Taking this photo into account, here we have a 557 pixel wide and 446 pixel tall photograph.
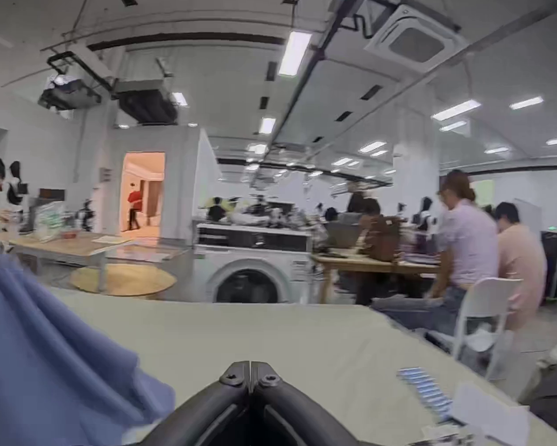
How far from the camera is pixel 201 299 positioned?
1.22 meters

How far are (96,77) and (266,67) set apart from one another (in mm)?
4259

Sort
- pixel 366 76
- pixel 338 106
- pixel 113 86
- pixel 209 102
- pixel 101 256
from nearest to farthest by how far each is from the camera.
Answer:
pixel 101 256 < pixel 113 86 < pixel 366 76 < pixel 209 102 < pixel 338 106

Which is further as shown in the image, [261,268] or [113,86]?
[113,86]

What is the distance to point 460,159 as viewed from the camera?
6.10m

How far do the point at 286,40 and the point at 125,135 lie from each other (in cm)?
458.6

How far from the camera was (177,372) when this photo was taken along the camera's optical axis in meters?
0.43

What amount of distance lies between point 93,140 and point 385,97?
7994 mm

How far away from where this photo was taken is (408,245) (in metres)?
1.41

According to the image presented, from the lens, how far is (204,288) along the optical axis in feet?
3.99

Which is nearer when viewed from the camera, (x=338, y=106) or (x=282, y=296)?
(x=282, y=296)

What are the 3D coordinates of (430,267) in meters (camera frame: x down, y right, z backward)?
(0.246, 0.958, -1.393)

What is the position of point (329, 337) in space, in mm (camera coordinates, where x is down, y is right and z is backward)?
(346, 164, -715)

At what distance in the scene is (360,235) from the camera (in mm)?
1714

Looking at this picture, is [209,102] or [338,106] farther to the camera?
[338,106]

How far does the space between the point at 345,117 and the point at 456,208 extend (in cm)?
810.3

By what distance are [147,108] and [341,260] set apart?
215.36 inches

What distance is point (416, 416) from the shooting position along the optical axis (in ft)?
1.14

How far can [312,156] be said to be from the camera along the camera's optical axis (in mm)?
8121

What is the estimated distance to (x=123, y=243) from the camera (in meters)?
1.12

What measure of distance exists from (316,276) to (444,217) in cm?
75.2

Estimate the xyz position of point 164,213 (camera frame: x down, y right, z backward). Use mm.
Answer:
(-282, -2826, -5826)

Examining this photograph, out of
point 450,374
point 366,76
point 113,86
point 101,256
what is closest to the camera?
point 450,374
